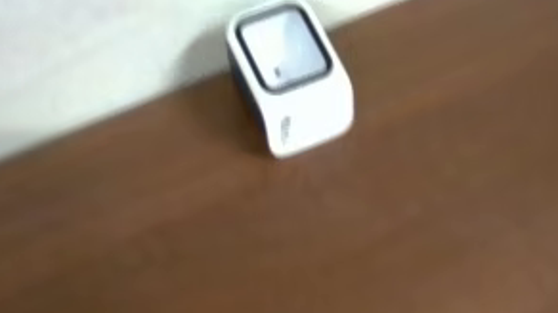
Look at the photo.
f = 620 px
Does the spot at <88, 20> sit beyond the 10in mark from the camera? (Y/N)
Y
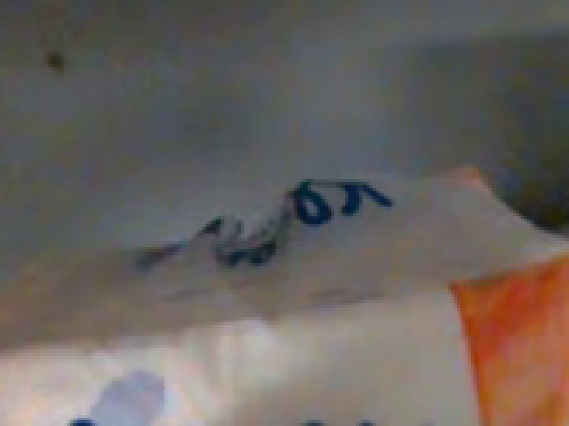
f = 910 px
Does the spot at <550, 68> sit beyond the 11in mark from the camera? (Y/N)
N
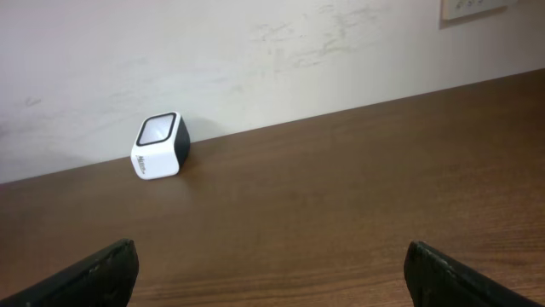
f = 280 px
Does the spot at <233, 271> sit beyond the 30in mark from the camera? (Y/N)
N
